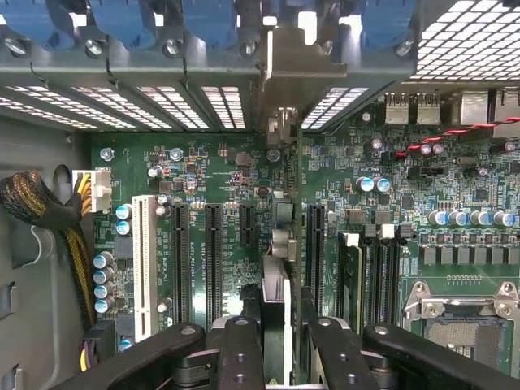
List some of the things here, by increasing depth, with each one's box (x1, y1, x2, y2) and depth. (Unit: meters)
1. white power connector: [72, 170, 112, 212], 0.179 m
2. white expansion slot: [132, 195, 158, 342], 0.183 m
3. silver capacitor: [155, 206, 171, 217], 0.185 m
4. silver capacitor: [148, 165, 164, 179], 0.185 m
5. silver capacitor: [157, 194, 172, 206], 0.187 m
6. silver capacitor: [115, 204, 132, 220], 0.188 m
7. silver capacitor: [94, 281, 115, 299], 0.189 m
8. silver capacitor: [93, 251, 114, 269], 0.190 m
9. silver capacitor: [93, 266, 115, 284], 0.190 m
10. silver capacitor: [94, 296, 115, 314], 0.190 m
11. silver capacitor: [448, 210, 467, 227], 0.191 m
12. silver capacitor: [157, 297, 172, 313], 0.191 m
13. silver capacitor: [470, 210, 492, 226], 0.191 m
14. black expansion slot: [239, 204, 256, 247], 0.192 m
15. silver capacitor: [493, 210, 515, 227], 0.192 m
16. black expansion slot: [171, 204, 192, 323], 0.192 m
17. silver capacitor: [427, 210, 448, 226], 0.192 m
18. black expansion slot: [306, 205, 325, 315], 0.193 m
19. black expansion slot: [205, 204, 223, 331], 0.194 m
20. green motherboard: [92, 105, 520, 376], 0.197 m

